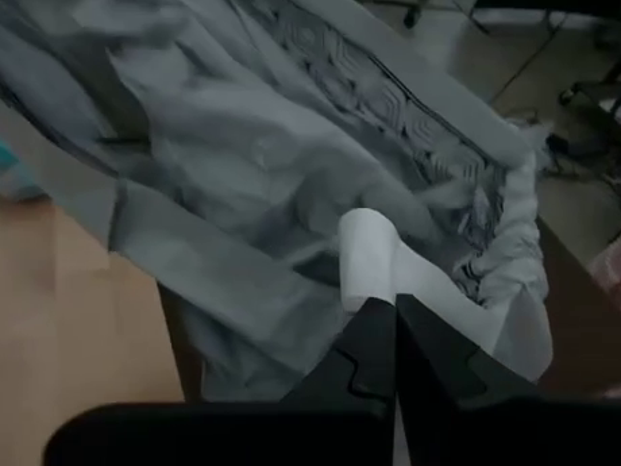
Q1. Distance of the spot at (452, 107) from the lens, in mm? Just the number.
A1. 164

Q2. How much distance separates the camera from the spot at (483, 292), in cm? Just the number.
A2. 13.8

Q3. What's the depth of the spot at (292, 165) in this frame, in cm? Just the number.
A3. 15.6

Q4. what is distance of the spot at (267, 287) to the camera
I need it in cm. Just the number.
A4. 14.2

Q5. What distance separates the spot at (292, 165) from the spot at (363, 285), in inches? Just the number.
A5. 2.6

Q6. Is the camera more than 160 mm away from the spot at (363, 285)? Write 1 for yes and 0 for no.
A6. 0

